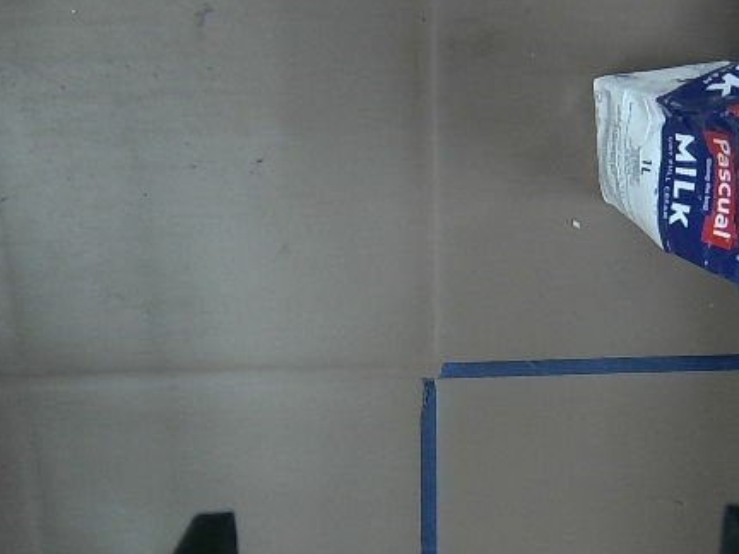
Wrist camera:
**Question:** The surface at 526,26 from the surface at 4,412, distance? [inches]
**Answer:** 14.9 in

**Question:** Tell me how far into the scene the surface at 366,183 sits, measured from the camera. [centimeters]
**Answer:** 44.5 cm

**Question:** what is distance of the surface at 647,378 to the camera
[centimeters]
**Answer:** 47.3 cm

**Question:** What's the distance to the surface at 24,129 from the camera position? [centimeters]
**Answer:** 44.3 cm

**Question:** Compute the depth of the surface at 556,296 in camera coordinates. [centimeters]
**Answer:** 46.0 cm

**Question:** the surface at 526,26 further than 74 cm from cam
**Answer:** no

